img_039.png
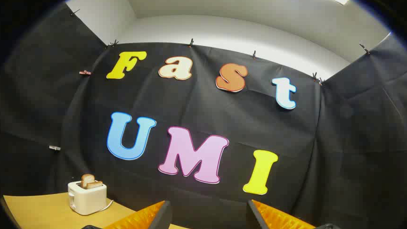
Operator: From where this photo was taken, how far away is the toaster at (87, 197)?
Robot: Depth: 0.443 m.
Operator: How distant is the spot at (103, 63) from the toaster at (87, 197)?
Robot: approx 1.197 m
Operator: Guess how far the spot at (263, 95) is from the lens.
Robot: The spot at (263, 95) sits about 0.923 m away.
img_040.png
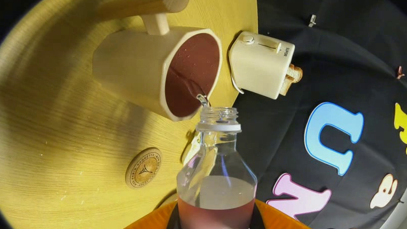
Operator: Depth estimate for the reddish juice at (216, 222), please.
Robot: Close to 0.085 m.
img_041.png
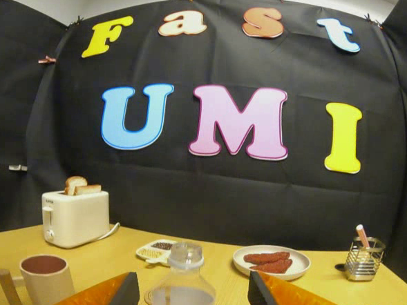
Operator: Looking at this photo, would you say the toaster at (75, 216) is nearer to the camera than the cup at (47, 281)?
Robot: nope
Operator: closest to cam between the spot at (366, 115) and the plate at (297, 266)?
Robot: The plate at (297, 266) is closest.
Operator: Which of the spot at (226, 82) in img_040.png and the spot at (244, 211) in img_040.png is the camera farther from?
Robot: It's the spot at (226, 82) in img_040.png.
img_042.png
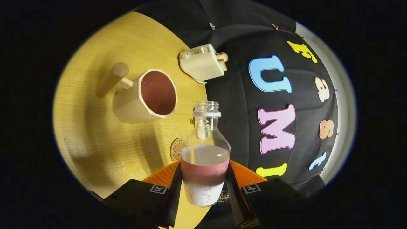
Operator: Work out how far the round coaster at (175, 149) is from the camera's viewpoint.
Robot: Close to 0.254 m.
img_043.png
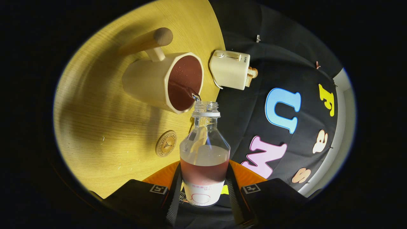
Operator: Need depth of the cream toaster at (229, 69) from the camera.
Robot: Somewhere near 0.352 m.
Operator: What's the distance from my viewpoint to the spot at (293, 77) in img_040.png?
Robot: Approximately 0.413 m.
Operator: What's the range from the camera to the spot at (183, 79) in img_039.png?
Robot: It's 0.970 m away.
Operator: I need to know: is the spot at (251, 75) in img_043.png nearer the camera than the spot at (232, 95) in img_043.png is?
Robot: yep
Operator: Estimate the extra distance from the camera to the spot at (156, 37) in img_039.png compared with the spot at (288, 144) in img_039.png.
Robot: Close to 0.427 m.
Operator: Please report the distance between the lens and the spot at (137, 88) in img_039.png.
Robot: 0.959 m, roughly.
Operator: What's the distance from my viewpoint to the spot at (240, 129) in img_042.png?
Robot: 0.660 m.
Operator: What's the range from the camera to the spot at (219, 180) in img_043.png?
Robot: Depth: 0.102 m.
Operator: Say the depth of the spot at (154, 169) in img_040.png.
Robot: It's about 0.275 m away.
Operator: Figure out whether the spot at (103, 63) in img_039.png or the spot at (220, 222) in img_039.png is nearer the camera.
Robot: Pretty sure it's the spot at (220, 222) in img_039.png.
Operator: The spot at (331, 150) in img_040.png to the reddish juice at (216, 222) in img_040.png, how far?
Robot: 0.701 m
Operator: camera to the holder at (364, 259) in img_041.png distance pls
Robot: 0.350 m.
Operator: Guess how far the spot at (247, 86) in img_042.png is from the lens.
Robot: Around 0.618 m.
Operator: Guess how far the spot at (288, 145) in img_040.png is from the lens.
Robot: The depth is 0.593 m.
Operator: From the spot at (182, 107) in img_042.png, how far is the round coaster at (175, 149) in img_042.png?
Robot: The distance is about 0.176 m.
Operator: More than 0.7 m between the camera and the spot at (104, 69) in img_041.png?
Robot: yep
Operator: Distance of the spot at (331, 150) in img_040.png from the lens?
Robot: I'd say 0.532 m.
